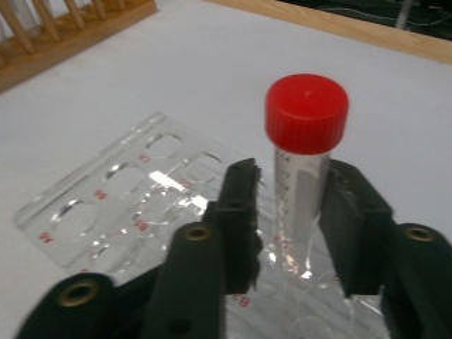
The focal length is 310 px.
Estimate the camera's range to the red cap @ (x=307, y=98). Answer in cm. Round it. roughly 6 cm
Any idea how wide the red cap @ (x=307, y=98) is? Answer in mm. roughly 16 mm
